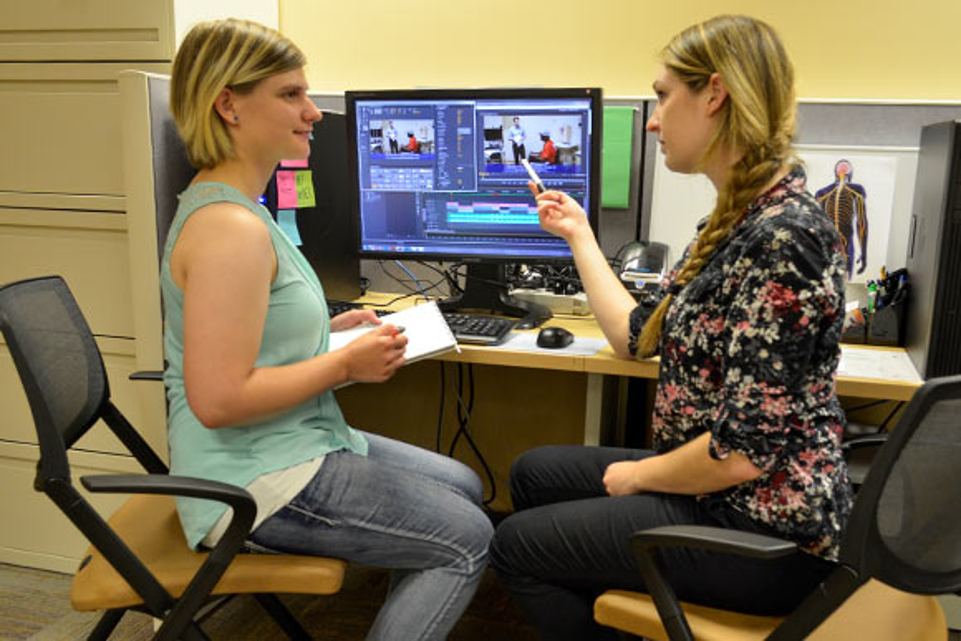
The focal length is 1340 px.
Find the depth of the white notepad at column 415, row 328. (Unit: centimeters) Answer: about 261.3 cm
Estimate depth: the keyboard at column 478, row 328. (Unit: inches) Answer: about 105.3 in
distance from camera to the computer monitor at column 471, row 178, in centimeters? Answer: about 284.7 cm
